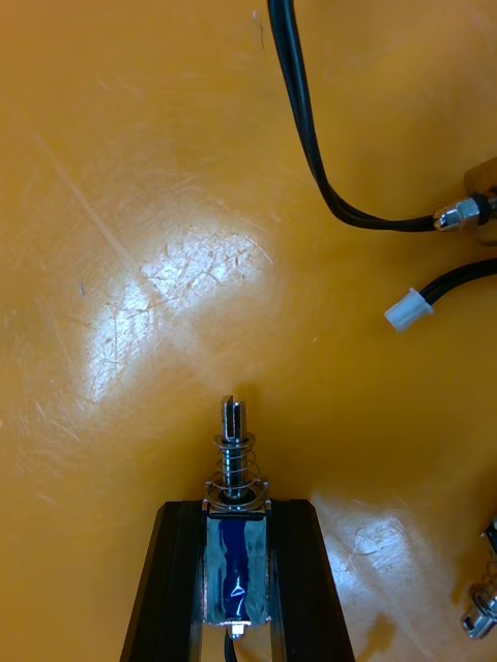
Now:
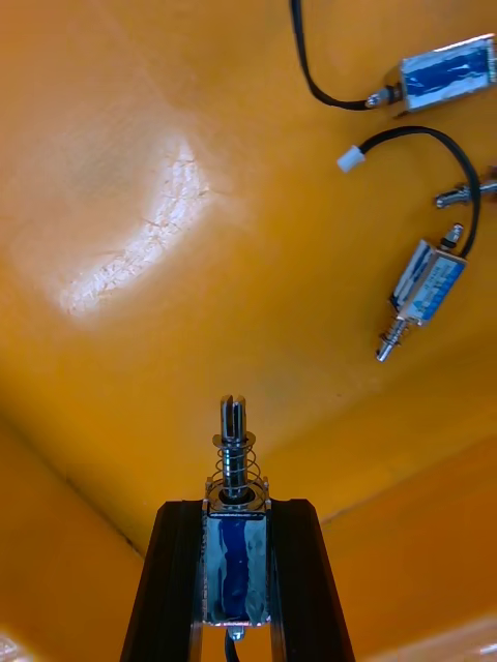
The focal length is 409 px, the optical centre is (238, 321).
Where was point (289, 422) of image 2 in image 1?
out of view
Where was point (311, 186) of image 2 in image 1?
[341, 353]
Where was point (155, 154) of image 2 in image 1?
[92, 305]
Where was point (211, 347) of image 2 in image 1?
hidden
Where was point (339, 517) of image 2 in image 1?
out of view
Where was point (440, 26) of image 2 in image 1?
out of view
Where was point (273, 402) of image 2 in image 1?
out of view
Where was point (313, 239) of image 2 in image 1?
[347, 434]
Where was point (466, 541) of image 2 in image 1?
out of view
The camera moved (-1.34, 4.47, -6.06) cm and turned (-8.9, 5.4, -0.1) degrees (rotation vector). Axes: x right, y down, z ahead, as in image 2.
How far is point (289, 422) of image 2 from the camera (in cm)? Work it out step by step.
Match in image 1: out of view, so can't triangulate
Depth ~ 19.4 cm
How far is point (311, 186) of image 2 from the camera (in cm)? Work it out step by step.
Match in image 1: (341, 353)
Lens distortion: small
Without the rotation = (341, 353) rotated by (8.9, -5.4, 0.1) degrees = (301, 289)
Shift in y = 289 - 186 = 103 px
Pixels from centre = 289 - 321 = -32 px
Depth = (focal length * move down - pixels from centre * move ahead) / shift = (409 * 4.47 - (-32) * (-6.06)) / 103 = (1828.23 - 193.92) / 103 = 1634.31 / 103 = 15.9 cm
